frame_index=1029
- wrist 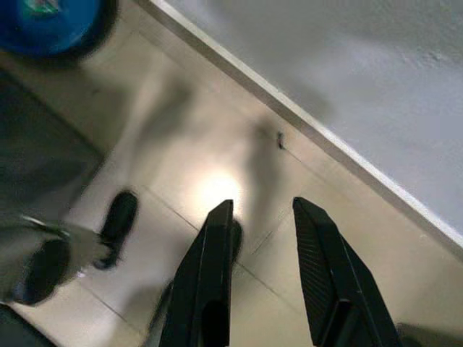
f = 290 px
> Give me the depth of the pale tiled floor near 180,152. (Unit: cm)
72.0
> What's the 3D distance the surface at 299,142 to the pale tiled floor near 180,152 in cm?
29.5
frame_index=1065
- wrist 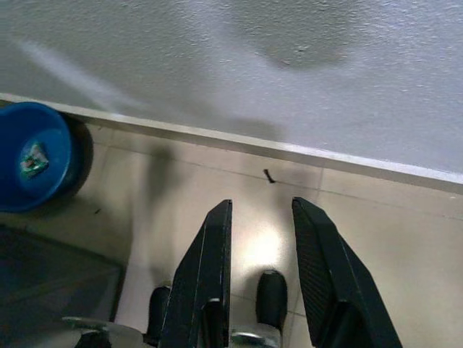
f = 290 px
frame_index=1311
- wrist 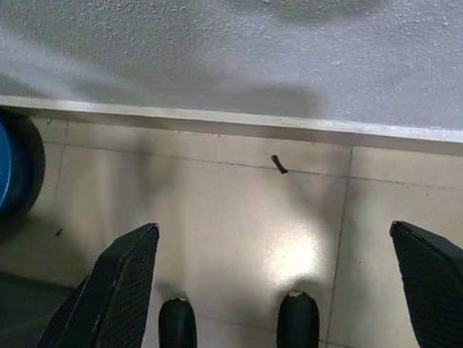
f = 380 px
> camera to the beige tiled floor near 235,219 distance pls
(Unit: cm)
71.3
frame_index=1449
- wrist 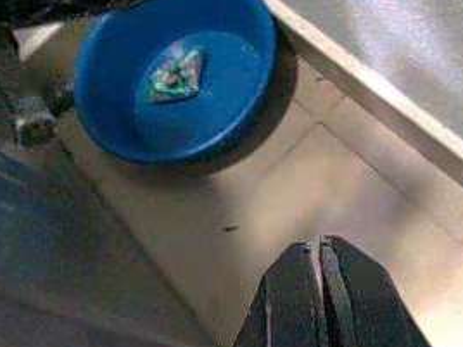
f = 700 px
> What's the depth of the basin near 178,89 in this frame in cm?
100.4
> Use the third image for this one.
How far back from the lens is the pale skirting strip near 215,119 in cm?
62.1
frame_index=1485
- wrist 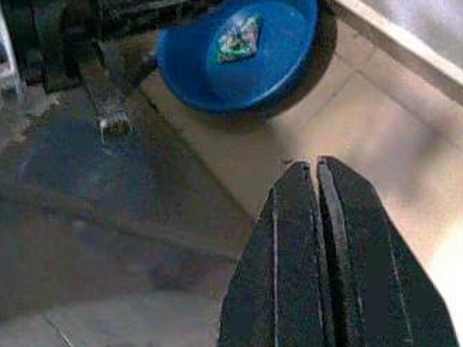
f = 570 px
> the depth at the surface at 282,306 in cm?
7.4
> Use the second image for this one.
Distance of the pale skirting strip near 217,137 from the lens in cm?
65.4
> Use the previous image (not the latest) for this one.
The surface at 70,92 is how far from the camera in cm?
112.8
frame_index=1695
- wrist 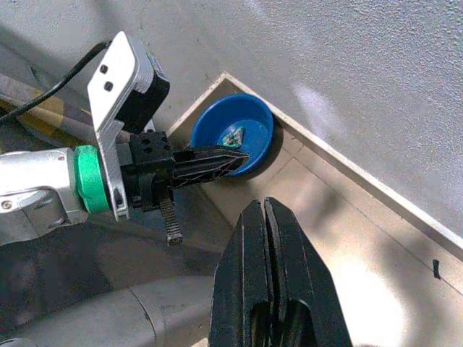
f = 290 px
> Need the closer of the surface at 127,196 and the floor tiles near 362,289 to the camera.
surface at 127,196
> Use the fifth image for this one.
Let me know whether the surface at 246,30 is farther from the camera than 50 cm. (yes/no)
yes
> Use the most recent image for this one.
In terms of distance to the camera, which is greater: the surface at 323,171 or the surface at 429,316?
surface at 323,171
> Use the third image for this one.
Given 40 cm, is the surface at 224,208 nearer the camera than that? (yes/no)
no
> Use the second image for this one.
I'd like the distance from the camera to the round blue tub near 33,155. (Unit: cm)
82.4
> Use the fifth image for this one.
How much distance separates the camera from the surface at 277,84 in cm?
86.6
